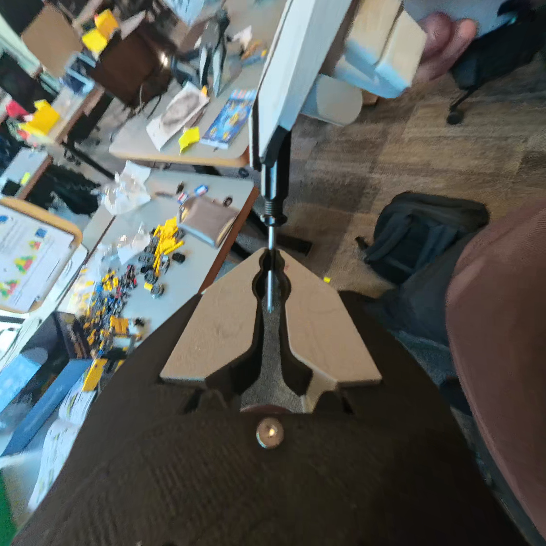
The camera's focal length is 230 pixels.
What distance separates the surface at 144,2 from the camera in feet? 10.5ft
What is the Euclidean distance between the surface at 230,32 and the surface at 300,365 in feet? 3.9ft
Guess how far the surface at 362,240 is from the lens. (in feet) 3.7ft
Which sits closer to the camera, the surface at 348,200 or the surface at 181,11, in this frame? the surface at 348,200
